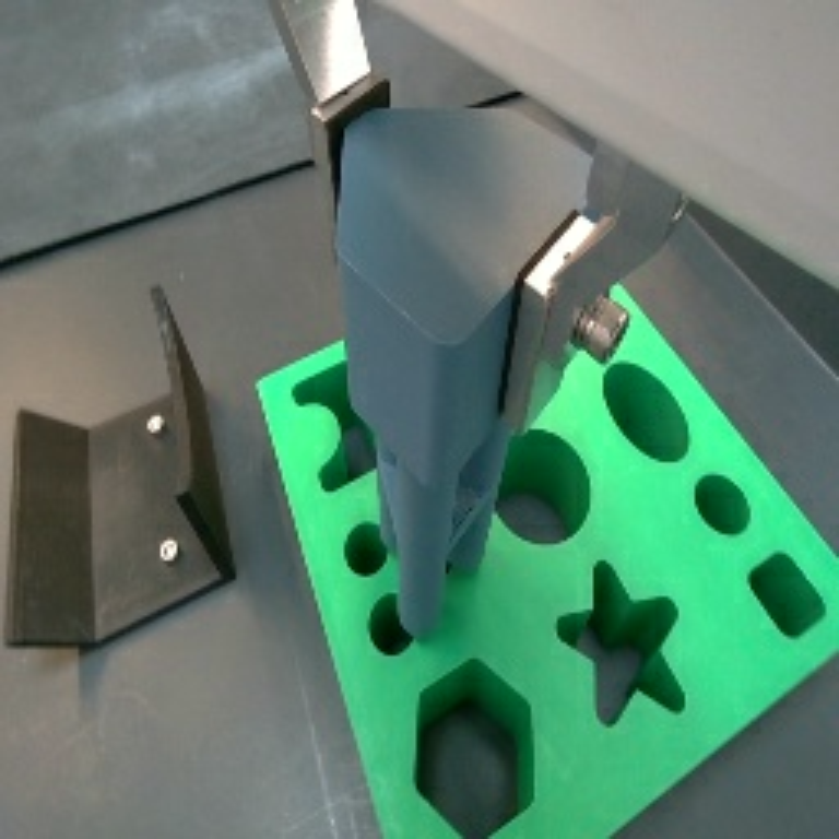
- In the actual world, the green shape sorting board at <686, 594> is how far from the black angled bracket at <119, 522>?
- ~32.1 centimeters
